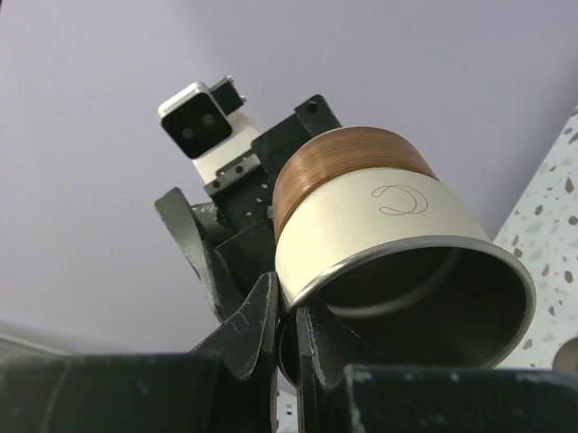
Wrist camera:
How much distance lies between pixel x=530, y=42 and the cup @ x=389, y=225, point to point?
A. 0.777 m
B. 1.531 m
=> A
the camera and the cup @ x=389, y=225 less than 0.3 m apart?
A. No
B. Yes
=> B
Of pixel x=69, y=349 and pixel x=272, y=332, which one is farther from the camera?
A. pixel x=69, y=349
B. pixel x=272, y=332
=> A
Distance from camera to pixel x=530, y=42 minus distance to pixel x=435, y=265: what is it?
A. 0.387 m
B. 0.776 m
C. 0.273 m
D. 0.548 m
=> D
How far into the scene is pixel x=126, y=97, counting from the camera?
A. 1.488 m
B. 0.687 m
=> B
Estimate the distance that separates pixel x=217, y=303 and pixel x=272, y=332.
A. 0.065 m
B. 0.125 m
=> B
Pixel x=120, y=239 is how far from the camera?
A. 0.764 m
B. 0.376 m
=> A
